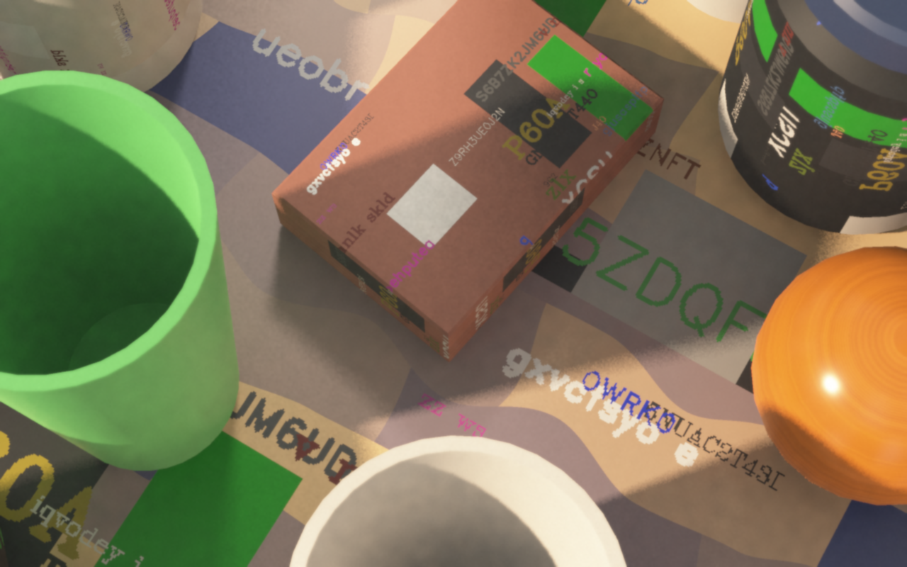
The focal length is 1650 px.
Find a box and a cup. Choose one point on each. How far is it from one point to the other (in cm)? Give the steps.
Box: pixel (468, 165), depth ≈ 41.8 cm
Cup: pixel (110, 273), depth ≈ 40.8 cm
Difference in the image plane ≈ 9.2 cm
Depth difference = 41.8 − 40.8 = 1.0 cm
Total distance = √(difference in the image plane² + depth difference²) = √(9.2² + 1.0²) = 9.3 cm
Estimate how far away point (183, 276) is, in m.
0.40
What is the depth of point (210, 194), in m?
0.32
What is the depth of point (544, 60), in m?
0.43
